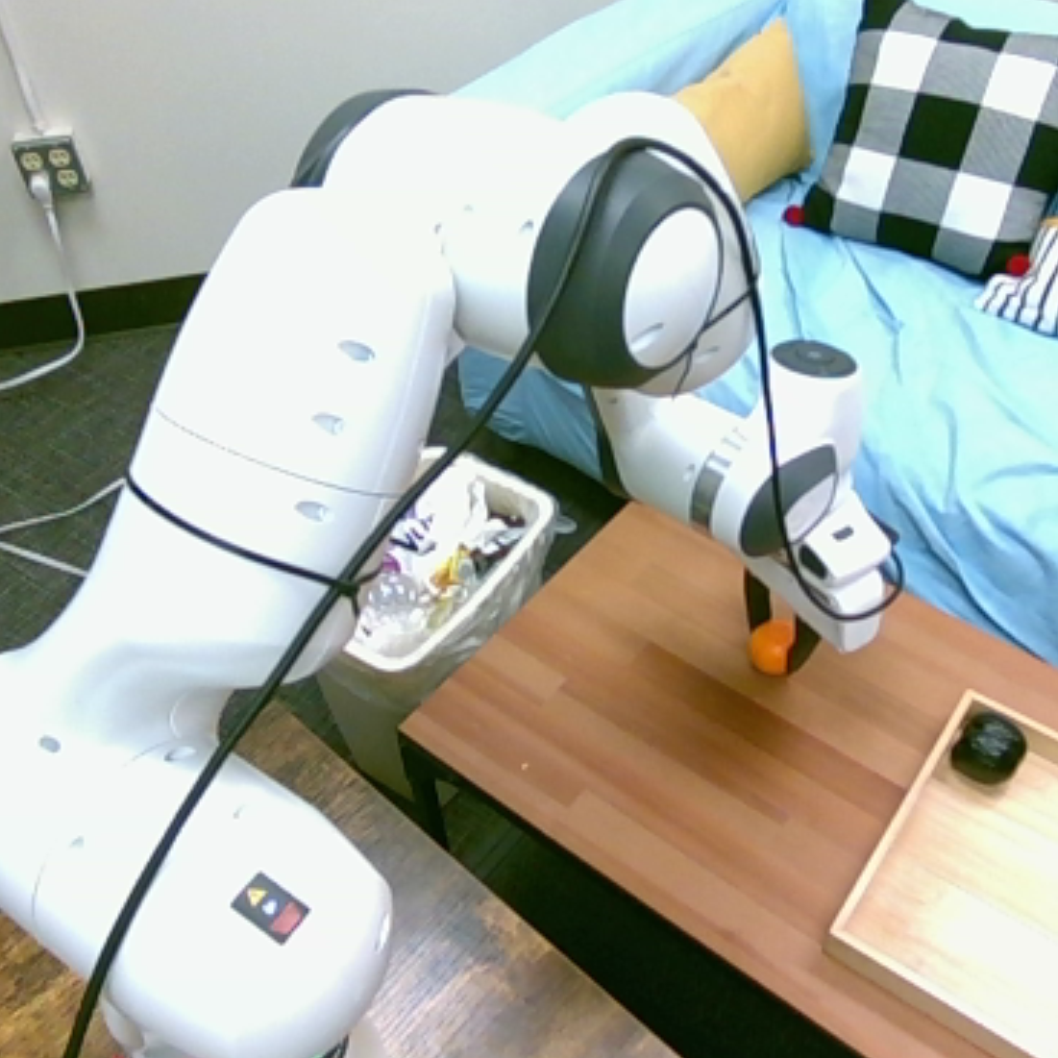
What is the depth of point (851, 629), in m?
0.964
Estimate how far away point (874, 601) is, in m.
0.961
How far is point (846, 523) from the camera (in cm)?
95.4
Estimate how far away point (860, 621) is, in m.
0.963
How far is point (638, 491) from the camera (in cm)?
90.3
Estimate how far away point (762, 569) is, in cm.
105.1
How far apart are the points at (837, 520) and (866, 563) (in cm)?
4.4
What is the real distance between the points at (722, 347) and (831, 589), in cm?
34.9
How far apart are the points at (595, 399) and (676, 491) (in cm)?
10.0
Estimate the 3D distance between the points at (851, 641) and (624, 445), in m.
0.270
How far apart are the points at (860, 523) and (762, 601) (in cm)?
16.7
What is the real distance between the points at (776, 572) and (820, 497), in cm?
17.1
